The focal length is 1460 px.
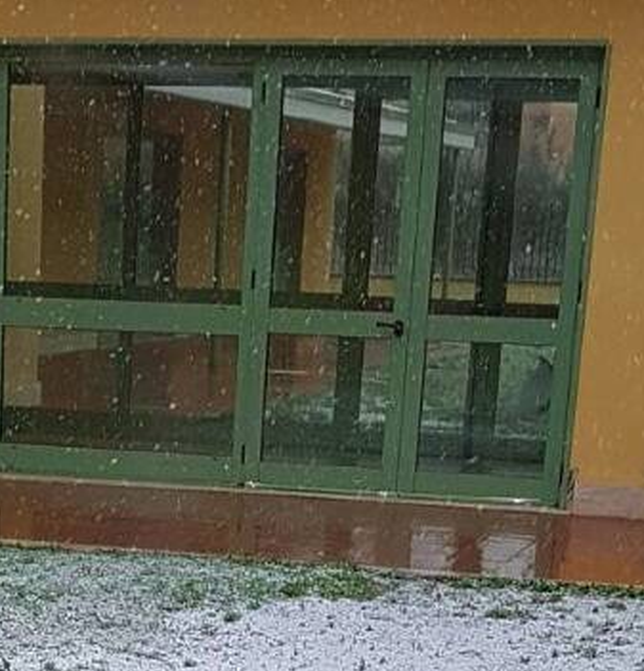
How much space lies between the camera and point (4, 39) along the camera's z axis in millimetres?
7875

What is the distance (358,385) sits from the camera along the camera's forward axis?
7.88 meters

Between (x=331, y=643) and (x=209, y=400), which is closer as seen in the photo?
(x=331, y=643)

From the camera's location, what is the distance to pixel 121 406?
8.07 meters

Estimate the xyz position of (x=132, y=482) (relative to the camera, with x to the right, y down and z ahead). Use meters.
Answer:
(-1.05, 0.82, 8.06)

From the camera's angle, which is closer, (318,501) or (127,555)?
(127,555)

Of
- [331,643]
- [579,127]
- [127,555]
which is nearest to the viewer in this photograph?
[331,643]

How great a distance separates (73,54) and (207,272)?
1413 millimetres

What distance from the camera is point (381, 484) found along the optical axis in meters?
7.91

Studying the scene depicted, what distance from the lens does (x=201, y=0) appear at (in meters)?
7.71

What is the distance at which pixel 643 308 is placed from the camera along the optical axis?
7.60 m

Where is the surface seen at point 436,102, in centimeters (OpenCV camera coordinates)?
(59, -121, 770)

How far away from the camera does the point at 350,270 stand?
25.8ft

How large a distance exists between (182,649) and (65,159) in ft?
12.5

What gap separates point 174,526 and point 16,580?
1.36 meters

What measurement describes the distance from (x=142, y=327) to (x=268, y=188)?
1032mm

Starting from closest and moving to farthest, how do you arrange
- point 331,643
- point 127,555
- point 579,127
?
point 331,643
point 127,555
point 579,127

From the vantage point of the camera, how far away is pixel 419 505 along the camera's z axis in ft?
25.5

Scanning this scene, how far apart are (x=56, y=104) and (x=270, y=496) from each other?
2.47 meters

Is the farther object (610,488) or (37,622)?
(610,488)

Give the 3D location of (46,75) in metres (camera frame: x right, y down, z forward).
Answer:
(-1.52, -1.44, 8.03)

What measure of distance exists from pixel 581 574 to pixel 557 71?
266cm

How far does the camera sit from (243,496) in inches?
310
